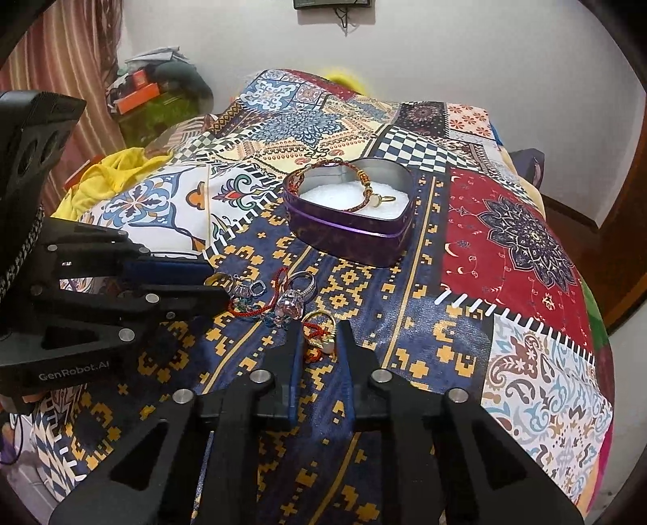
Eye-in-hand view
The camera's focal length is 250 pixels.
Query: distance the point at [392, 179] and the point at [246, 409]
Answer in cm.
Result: approx. 19.0 cm
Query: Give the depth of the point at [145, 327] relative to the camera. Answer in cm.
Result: approx. 8.6 cm
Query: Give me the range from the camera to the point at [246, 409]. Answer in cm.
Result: approx. 6.0 cm
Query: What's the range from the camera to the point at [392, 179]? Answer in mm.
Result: approx. 190 mm
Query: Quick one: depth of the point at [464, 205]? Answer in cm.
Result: approx. 19.2 cm
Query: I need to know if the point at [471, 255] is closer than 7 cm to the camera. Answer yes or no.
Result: no
